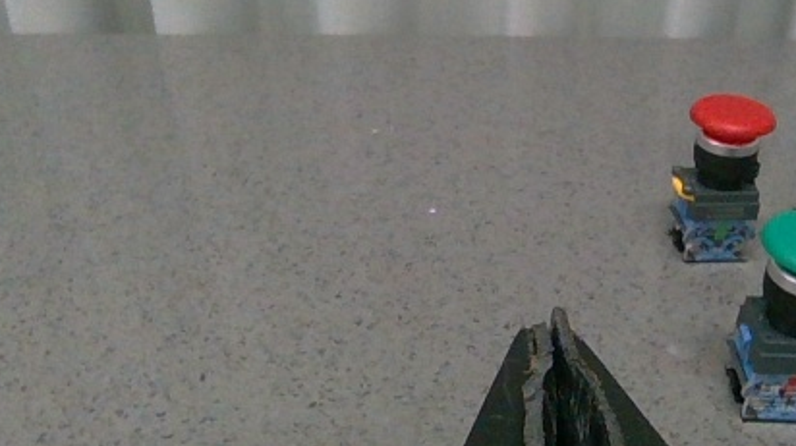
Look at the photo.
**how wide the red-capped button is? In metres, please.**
0.037

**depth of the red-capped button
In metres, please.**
0.343

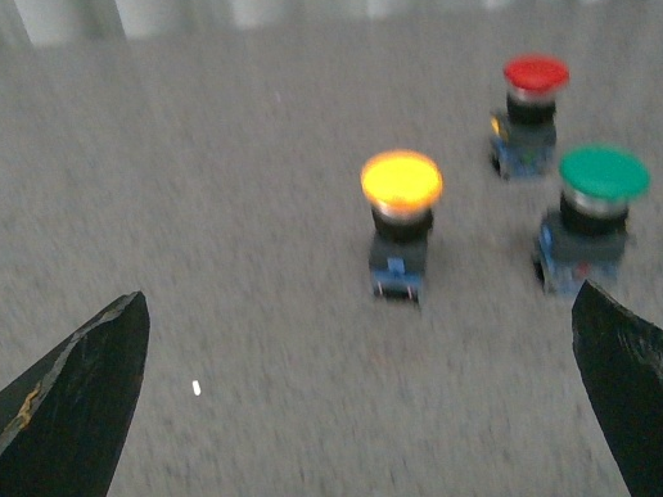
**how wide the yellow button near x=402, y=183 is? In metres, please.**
0.038

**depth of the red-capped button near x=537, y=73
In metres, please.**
0.311

